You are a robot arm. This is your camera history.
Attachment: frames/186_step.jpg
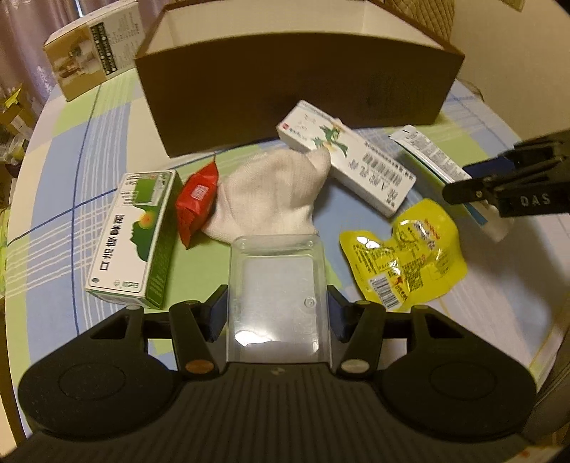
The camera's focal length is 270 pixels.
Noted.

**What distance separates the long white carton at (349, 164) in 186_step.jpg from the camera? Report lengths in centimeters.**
21.0cm.

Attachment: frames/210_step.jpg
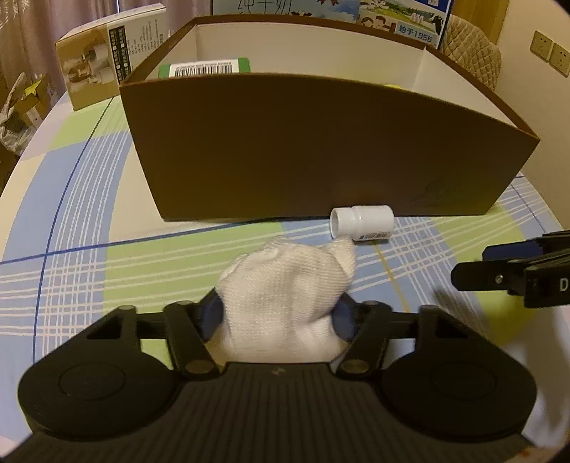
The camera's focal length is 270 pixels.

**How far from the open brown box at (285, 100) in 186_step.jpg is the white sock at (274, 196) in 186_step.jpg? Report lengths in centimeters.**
10.6cm.

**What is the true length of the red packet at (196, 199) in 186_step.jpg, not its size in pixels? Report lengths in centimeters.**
6.5cm.

